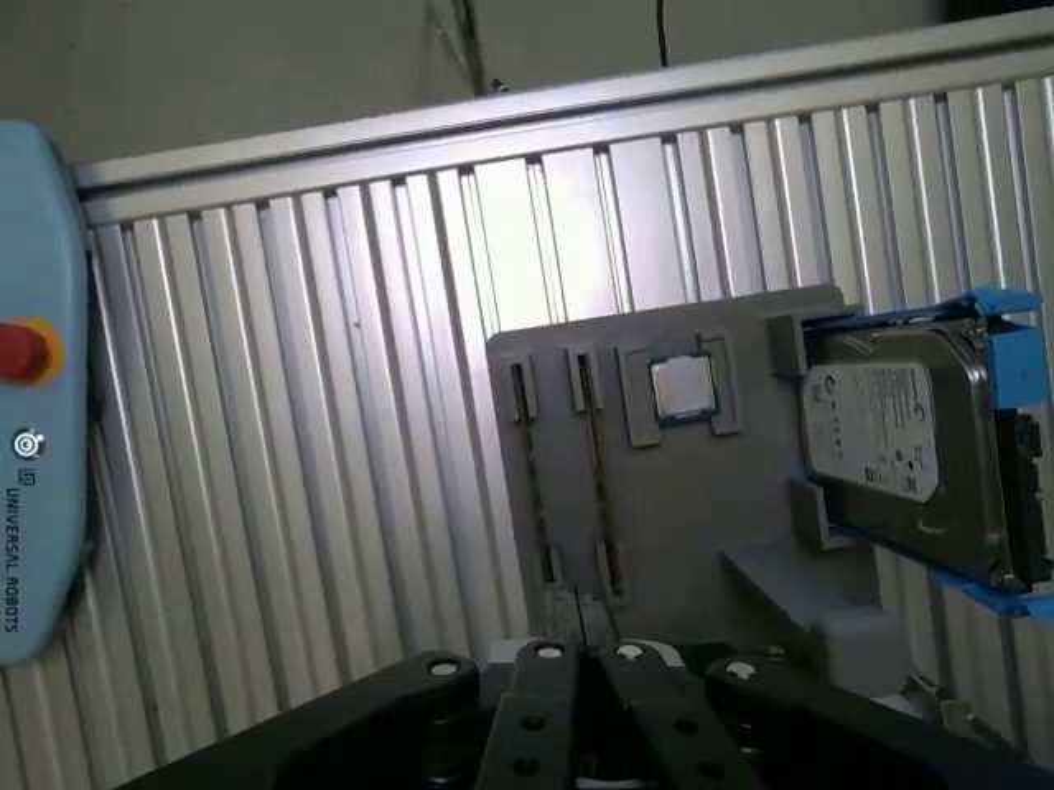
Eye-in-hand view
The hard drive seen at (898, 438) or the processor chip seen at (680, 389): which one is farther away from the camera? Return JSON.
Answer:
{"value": "processor chip"}
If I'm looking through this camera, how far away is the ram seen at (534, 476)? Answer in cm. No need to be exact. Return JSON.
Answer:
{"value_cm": 37}
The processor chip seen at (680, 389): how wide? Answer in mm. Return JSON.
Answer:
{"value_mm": 33}
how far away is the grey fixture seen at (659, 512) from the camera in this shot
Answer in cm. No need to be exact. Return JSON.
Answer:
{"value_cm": 37}
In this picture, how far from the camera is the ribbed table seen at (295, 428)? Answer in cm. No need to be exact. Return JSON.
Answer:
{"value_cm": 38}
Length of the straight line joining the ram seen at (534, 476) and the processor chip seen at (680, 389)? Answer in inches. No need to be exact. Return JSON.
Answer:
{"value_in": 4}
